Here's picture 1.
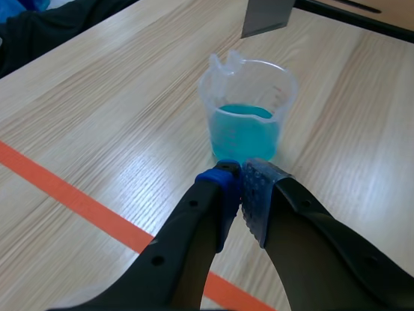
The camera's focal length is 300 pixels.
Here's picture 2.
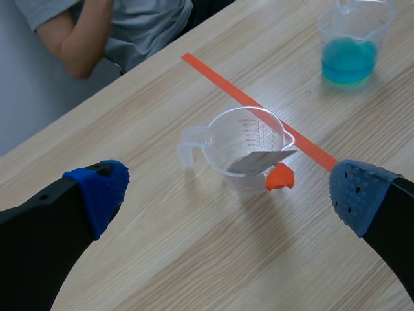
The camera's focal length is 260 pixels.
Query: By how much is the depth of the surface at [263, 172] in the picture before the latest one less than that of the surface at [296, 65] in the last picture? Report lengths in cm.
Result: 34.6 cm
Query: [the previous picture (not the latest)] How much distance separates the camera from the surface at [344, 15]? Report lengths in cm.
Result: 56.3 cm
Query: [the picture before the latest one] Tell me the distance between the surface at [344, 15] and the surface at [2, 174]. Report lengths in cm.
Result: 61.8 cm
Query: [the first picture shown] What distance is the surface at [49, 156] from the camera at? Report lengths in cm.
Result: 33.0 cm
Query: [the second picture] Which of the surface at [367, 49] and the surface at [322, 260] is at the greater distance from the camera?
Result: the surface at [367, 49]
